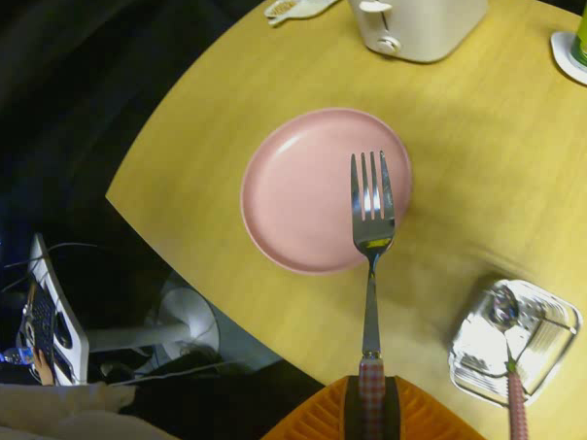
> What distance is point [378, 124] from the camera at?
About 33.1 cm.
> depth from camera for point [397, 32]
About 30.4 cm.
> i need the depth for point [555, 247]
About 23.3 cm.
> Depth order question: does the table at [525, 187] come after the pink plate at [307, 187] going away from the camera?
No.
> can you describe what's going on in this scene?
a gripper is holding a fork with a patterned handle above a yellowish wooden table. there's a round pink plate on the table, with a white appliance near the top and a spoon resting on a clear and metallic container off to the right. the floor area to the left is dark, with some cables and a white device down there.
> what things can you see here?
fork, pink plate, spoon, shiny container, white appliance, wooden table, cables
